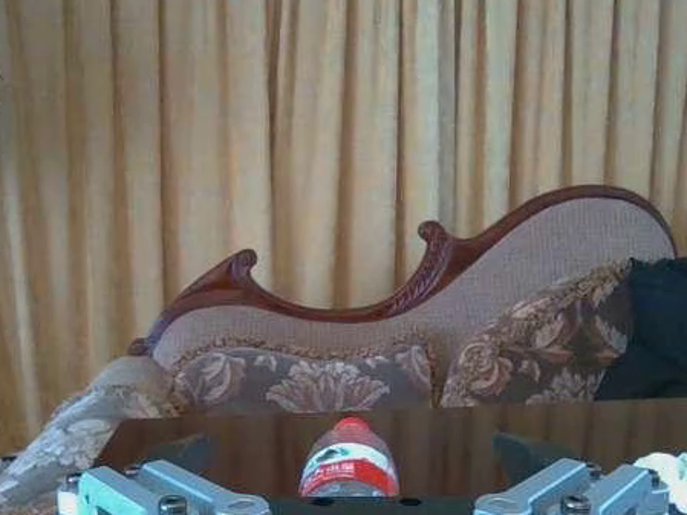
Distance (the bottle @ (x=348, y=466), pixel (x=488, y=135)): 219 cm
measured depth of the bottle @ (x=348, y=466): 36 cm
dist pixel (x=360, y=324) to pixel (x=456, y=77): 112 cm
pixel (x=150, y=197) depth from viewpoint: 221 cm
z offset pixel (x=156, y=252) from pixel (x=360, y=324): 45 cm
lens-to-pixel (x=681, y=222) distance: 255 cm
